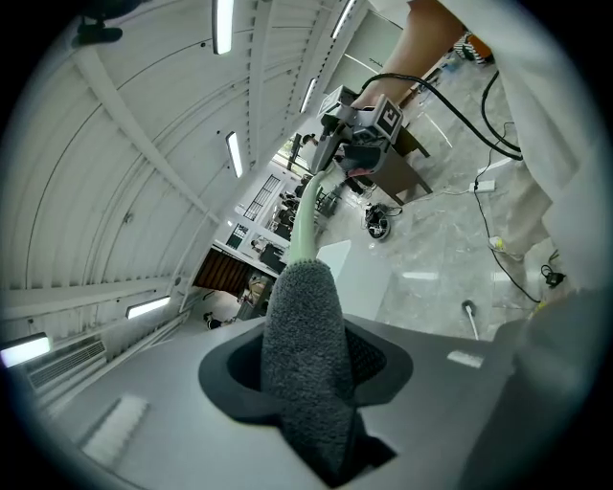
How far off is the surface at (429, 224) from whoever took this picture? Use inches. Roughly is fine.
It's 45 inches away.
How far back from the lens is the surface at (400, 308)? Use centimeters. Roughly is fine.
Approximately 106 centimeters.
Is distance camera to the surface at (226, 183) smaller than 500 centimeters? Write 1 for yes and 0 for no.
1
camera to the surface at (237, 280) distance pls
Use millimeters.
It's roughly 4541 millimeters from the lens.
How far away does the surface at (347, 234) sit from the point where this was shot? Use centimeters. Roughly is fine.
275 centimeters.
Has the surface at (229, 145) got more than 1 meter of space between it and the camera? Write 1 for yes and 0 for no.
1
